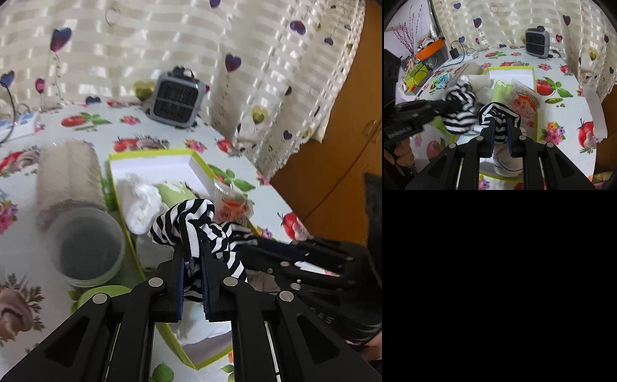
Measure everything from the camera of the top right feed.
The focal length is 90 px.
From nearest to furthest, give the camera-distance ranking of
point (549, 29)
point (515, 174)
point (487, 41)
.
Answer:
point (515, 174) < point (549, 29) < point (487, 41)

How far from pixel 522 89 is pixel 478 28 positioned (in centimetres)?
49.9

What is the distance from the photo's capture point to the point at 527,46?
1.170 ft

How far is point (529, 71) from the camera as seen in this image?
261 mm

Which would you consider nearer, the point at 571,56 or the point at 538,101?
the point at 538,101

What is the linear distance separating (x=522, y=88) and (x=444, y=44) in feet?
2.494

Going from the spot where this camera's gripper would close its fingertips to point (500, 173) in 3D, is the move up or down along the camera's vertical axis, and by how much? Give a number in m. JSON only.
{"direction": "down", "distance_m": 0.069}

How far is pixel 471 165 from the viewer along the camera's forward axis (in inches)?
1.82

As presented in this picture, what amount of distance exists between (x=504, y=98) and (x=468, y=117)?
0.086 meters

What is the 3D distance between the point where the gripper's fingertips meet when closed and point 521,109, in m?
0.046

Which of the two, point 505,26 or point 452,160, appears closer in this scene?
point 452,160

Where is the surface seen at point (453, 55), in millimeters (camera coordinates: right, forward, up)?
(-301, 482, 278)

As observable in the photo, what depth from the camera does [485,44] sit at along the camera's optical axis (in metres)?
0.512

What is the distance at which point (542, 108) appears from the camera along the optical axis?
0.623 feet

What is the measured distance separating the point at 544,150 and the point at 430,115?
4.78 inches

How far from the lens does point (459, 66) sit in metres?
0.451

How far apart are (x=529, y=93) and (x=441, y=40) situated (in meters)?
0.763

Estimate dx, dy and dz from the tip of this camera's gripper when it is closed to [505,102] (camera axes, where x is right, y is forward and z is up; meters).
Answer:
(0.009, 0.039, 0.029)

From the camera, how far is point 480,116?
0.127 meters

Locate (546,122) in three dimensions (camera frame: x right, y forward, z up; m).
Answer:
(0.099, 0.166, -0.051)

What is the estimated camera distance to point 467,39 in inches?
19.12

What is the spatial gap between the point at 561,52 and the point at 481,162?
638mm

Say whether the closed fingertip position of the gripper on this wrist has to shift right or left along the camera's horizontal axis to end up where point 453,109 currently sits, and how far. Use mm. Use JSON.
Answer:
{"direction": "left", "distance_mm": 64}

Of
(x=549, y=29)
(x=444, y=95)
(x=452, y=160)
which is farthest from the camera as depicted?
(x=549, y=29)

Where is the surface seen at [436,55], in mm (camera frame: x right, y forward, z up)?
(-514, 534, 342)

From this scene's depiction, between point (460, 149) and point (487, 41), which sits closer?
point (460, 149)

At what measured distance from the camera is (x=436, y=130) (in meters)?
0.199
